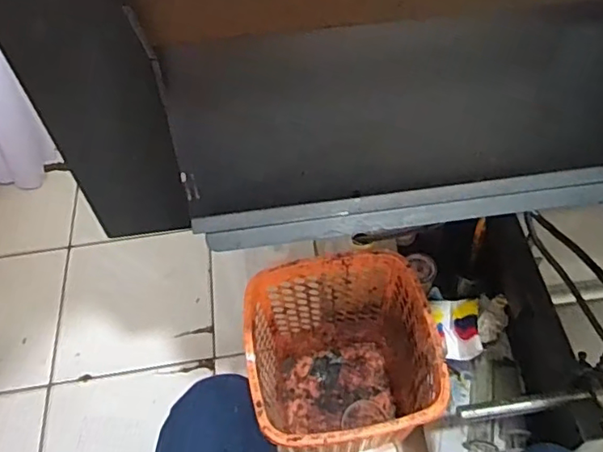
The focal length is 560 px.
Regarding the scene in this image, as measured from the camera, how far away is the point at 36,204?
4.346ft

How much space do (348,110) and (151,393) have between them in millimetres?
818

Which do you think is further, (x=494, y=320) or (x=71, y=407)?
(x=71, y=407)

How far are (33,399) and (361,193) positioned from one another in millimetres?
882

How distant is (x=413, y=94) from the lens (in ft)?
1.35

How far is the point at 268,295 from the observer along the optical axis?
89.4 centimetres

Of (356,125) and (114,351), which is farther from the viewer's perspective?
(114,351)

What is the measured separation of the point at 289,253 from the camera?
863 mm

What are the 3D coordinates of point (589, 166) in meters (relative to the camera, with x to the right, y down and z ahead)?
(0.243, -0.050, 0.458)

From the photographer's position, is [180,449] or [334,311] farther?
[334,311]

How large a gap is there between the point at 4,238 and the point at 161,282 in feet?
1.30

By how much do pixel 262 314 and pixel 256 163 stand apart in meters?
0.49

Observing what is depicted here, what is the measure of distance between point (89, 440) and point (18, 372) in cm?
20.7

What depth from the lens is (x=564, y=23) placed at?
1.247 ft

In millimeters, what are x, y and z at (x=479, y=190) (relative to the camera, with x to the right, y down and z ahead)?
(145, -29, 447)

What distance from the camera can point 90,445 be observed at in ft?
3.33

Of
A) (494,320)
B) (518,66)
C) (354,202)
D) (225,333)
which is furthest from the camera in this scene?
(225,333)

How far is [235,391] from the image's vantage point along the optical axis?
2.434 feet

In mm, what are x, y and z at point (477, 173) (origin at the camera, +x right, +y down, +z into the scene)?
(145, -44, 450)

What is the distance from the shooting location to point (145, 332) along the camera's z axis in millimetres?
1134

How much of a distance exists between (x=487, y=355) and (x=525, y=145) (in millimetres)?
514

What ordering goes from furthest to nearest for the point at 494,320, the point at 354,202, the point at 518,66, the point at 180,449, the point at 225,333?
the point at 225,333 → the point at 494,320 → the point at 180,449 → the point at 354,202 → the point at 518,66

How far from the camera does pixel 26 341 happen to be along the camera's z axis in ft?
3.75
